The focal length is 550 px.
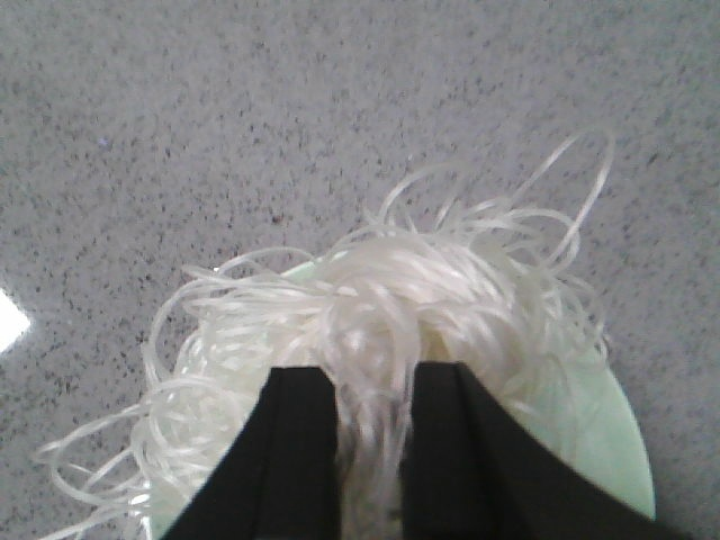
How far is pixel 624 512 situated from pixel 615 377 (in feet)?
0.597

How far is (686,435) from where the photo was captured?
0.222 m

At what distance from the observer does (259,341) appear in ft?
0.524

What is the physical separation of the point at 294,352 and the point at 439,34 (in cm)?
26.6

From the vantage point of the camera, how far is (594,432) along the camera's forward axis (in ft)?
0.693

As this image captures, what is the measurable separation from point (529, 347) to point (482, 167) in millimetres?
153

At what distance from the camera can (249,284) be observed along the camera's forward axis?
17.3 centimetres

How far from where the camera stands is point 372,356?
13.3cm

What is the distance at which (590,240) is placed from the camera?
0.268m

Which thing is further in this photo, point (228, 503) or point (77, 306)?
point (77, 306)

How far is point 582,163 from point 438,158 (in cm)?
7.4

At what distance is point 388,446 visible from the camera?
0.105 meters

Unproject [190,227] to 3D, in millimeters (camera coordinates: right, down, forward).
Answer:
(-87, -15, 292)

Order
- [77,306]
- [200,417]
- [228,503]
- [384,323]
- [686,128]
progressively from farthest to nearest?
[686,128] > [77,306] > [200,417] > [384,323] > [228,503]

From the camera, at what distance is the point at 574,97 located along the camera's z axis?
1.025 feet

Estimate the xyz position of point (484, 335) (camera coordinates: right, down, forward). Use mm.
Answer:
(34, 21, 146)

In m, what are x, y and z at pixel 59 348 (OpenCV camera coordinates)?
(-0.141, 0.043, 0.265)

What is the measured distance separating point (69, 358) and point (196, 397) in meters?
0.127

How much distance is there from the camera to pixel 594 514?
0.229 ft

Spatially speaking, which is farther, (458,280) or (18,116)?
(18,116)

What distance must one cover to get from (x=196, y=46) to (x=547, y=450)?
0.348 m

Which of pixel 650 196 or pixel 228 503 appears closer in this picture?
pixel 228 503

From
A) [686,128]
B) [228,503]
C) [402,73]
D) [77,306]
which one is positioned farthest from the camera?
[402,73]
